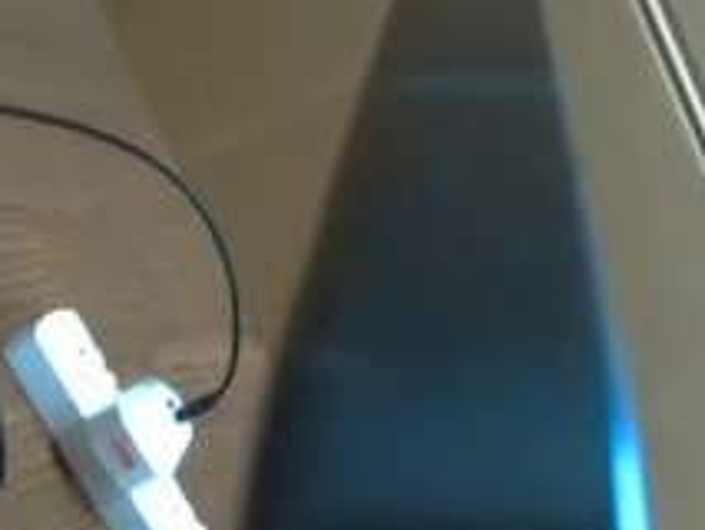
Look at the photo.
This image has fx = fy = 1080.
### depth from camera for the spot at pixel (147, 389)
Its depth is about 60.2 centimeters.

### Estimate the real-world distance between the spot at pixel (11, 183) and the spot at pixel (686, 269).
Straight line: 55.0 centimeters.

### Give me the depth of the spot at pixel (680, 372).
About 92.4 centimeters.

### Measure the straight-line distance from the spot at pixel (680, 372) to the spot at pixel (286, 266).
About 36.5 centimeters, straight-line.

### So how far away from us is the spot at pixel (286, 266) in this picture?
Roughly 99.4 centimeters.

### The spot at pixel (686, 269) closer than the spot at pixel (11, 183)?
no

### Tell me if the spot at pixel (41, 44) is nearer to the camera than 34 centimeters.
no

